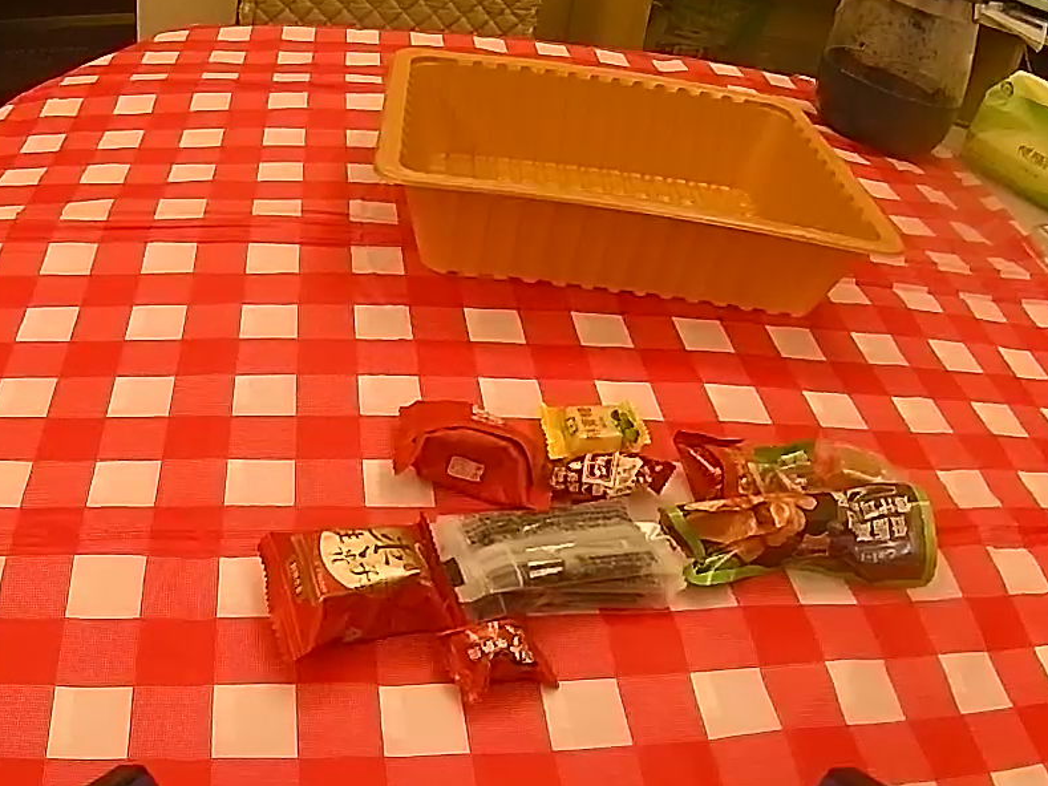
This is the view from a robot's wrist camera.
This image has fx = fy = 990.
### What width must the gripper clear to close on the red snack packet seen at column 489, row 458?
roughly 0.03 metres

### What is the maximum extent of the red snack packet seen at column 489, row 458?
roughly 0.06 metres

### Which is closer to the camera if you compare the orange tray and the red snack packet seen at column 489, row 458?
the red snack packet

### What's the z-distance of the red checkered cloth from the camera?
roughly 0.39 metres

